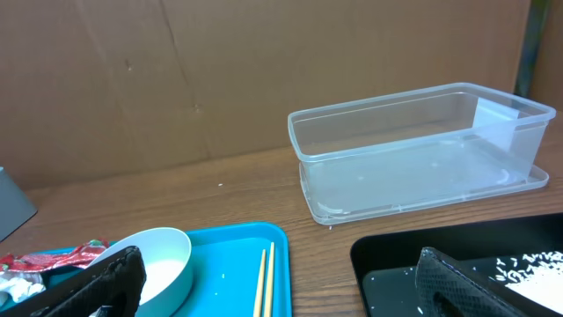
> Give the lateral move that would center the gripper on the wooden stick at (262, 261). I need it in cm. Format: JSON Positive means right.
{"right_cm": -2.0}
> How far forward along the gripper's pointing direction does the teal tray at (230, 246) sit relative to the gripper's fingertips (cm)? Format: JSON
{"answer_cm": 21.8}
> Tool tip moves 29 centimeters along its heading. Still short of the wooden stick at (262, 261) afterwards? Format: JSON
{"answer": false}
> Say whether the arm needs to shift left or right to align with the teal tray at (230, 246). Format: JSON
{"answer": "left"}
